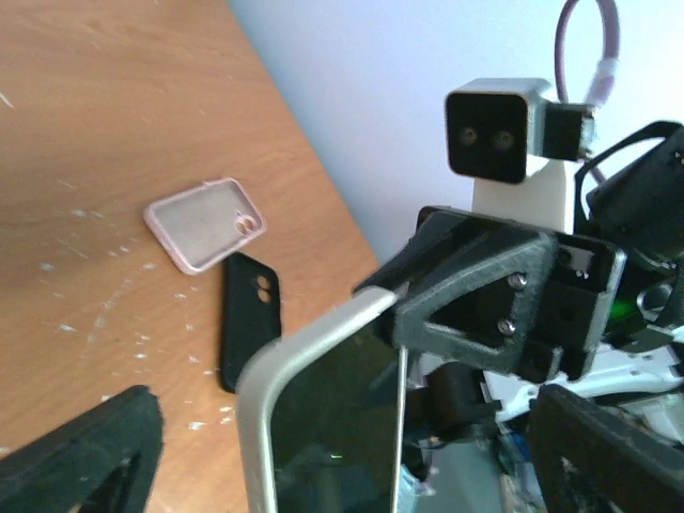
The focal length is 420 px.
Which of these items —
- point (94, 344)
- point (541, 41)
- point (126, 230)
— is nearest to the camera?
point (94, 344)

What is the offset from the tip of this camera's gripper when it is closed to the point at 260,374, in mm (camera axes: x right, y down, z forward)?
(-22, -3, 18)

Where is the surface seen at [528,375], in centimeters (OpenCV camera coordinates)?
(8.6, 5.3, 18.8)

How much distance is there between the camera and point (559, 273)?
188 mm

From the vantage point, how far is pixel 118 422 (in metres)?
0.08

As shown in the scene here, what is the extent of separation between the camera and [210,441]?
1.114ft

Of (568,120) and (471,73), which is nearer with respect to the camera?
(568,120)

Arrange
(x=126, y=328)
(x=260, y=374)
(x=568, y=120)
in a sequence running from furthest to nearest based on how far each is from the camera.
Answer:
(x=126, y=328) → (x=568, y=120) → (x=260, y=374)

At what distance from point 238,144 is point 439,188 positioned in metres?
0.37

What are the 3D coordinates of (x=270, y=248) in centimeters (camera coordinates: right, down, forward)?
(-8.5, -1.2, 52.4)

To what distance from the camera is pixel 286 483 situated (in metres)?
0.13

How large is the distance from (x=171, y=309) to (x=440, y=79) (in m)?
0.57

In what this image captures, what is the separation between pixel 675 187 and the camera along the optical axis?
208mm

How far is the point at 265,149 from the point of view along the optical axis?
622mm

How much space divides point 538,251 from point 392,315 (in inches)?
2.83

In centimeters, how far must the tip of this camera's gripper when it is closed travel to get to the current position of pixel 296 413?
3.1

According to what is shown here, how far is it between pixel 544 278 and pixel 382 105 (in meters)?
0.63

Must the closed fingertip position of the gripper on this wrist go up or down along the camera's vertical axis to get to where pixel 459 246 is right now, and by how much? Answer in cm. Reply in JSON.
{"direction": "up", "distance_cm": 4.0}

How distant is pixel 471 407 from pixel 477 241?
35.4cm

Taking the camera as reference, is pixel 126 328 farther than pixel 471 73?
No

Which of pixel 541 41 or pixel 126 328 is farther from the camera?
pixel 541 41

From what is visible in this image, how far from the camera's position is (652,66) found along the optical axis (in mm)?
591

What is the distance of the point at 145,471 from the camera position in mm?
88

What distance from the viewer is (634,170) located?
0.746ft

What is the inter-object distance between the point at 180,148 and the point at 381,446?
0.41 meters

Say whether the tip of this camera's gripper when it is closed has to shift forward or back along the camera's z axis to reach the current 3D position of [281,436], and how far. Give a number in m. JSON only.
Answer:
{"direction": "forward", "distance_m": 0.023}

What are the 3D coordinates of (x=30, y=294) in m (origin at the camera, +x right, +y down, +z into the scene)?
(-0.205, 0.024, 0.276)
